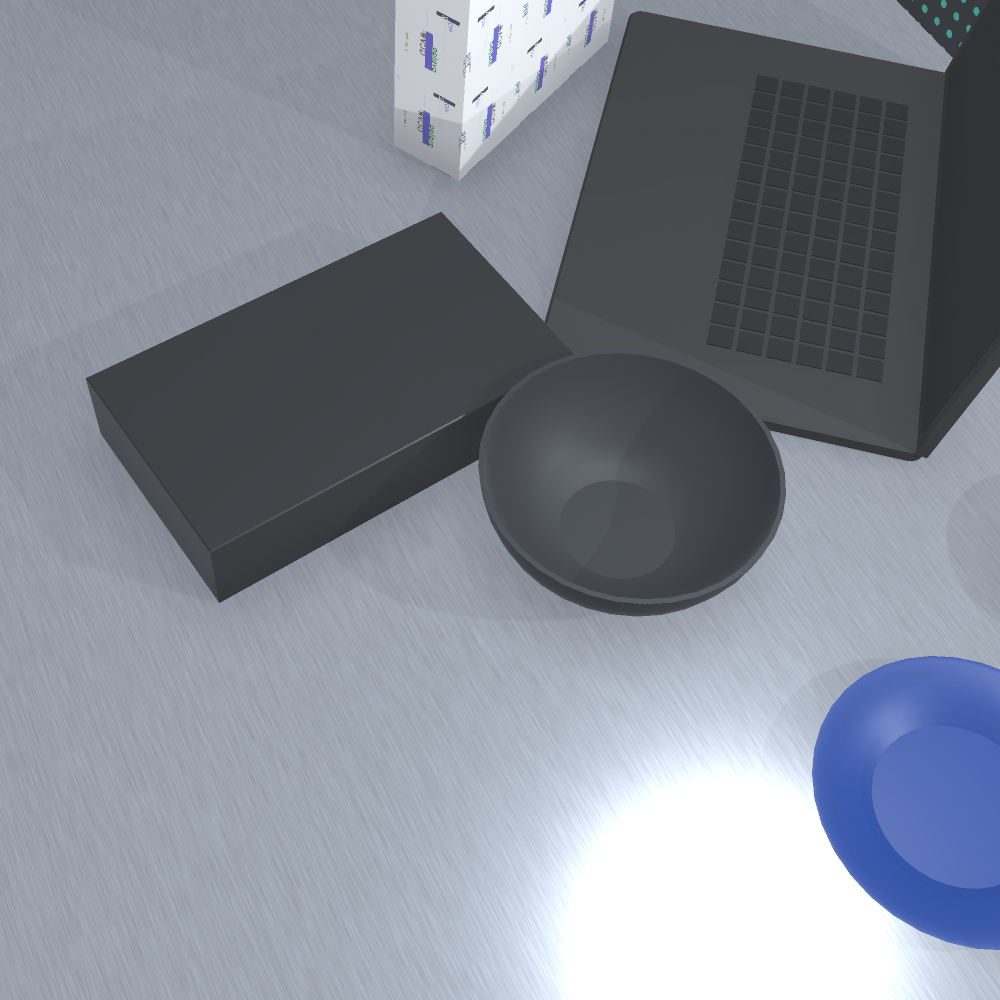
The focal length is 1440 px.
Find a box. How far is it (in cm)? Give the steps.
Pixel: (320, 400)
Endpoints: (144, 495), (514, 290)
Apparent size = sqrt((514 - 144)^2 + (495 - 290)^2) = 423 px
True size ≈ 24.6 cm
Depth = focal length * true size / apparent size = 1440 * 24.6 / 423 = 83.7 cm
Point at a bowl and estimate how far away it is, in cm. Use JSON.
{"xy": [630, 481], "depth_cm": 84.9}
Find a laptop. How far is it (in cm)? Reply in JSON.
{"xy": [797, 228], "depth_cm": 96.2}
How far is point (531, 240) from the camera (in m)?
0.957
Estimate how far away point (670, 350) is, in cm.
89.7
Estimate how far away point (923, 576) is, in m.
0.831
